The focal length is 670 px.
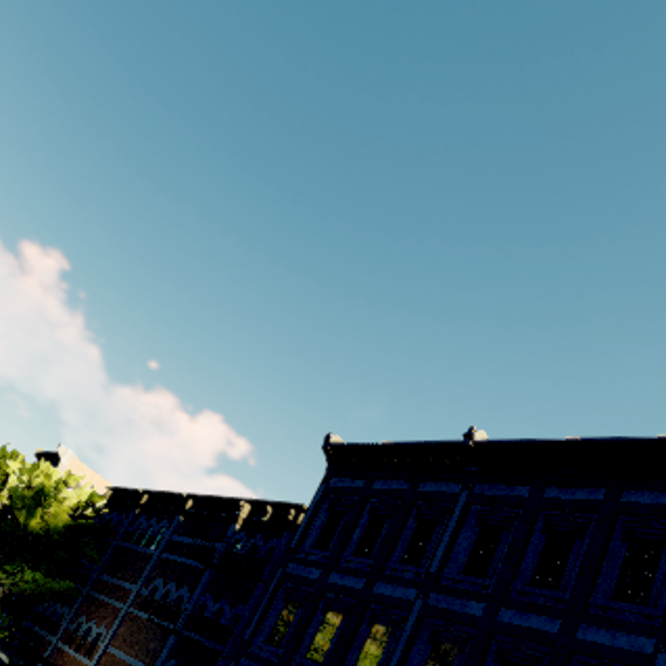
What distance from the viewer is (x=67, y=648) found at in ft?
80.3

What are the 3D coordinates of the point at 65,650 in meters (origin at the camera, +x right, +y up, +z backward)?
(-11.00, -13.15, -24.48)

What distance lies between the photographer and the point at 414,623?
14.9 meters

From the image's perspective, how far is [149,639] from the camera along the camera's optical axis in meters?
21.9

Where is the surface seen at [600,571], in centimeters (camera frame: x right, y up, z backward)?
(505, -475, -1369)

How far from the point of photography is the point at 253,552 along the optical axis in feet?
72.8

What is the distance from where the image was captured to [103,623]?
2435 cm

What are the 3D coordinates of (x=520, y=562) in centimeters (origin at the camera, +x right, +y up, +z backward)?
(389, -503, -1478)

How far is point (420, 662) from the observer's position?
14.3 metres

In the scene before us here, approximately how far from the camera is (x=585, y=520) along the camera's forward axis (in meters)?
14.6

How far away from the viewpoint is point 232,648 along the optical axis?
18976mm

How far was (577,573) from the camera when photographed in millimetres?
13732
